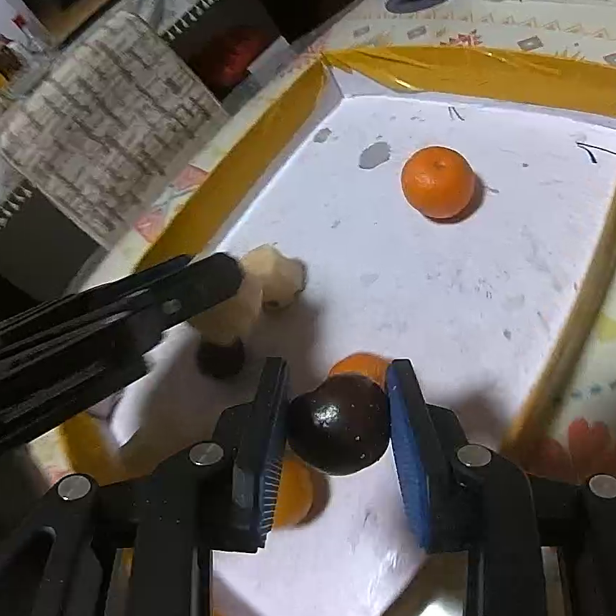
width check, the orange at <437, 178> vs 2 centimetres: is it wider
yes

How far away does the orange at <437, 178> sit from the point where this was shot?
20.4 centimetres

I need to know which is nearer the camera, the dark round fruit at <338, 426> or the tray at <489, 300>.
the dark round fruit

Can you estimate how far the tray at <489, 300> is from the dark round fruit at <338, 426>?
11.1 centimetres

